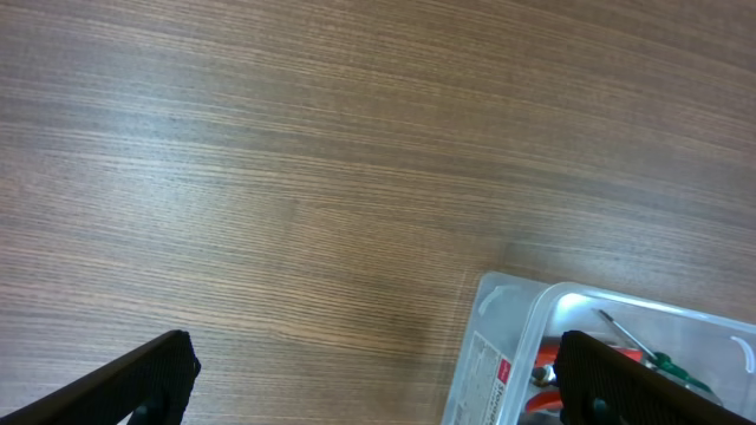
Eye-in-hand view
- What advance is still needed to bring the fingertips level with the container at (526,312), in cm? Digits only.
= 9.2
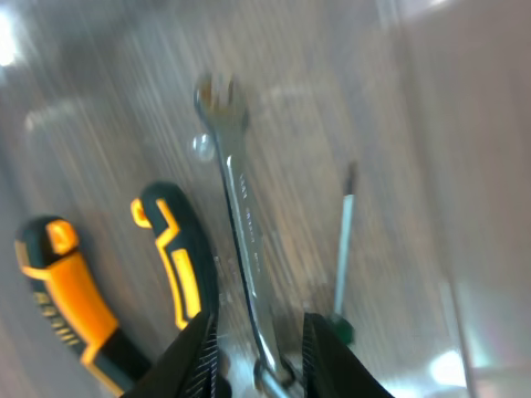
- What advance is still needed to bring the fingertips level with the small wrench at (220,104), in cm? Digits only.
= 7.3
